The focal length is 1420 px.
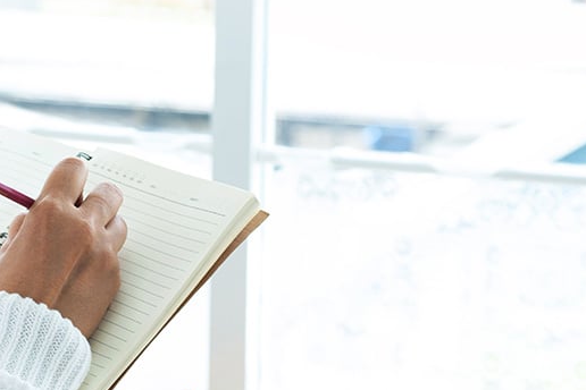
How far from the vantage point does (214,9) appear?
182 cm

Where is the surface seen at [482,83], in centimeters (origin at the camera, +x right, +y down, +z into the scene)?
(23, -13, 176)

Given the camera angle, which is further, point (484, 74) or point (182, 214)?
point (484, 74)

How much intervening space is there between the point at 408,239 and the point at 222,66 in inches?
12.6

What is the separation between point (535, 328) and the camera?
177cm

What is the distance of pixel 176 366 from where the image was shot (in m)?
1.90

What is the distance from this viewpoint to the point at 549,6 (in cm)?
173

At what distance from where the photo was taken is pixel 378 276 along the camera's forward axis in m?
1.81

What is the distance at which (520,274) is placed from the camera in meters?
1.77

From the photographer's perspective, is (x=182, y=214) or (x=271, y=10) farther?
(x=271, y=10)

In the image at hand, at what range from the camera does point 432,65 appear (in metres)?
1.76

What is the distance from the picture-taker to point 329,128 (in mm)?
1830

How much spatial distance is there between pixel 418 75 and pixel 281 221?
261 millimetres

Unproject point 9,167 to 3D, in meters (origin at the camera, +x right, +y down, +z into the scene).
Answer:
(-0.20, -0.02, 1.01)

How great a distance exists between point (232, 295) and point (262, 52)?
31 cm

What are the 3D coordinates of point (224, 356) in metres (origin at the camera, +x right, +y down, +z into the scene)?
(-0.09, 0.21, 1.83)

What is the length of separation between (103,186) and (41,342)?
163 mm

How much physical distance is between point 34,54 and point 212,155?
11.5 inches

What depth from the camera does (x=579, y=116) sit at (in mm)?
1747

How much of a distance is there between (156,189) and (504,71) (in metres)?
0.90

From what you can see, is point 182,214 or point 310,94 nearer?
point 182,214
